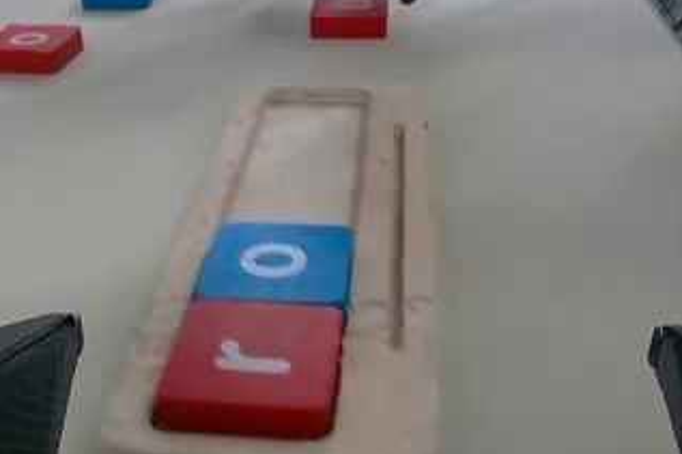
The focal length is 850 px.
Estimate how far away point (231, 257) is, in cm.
17.8
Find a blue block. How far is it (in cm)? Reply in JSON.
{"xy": [257, 261], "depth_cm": 17.7}
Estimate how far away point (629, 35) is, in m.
0.337
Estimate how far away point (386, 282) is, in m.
0.177
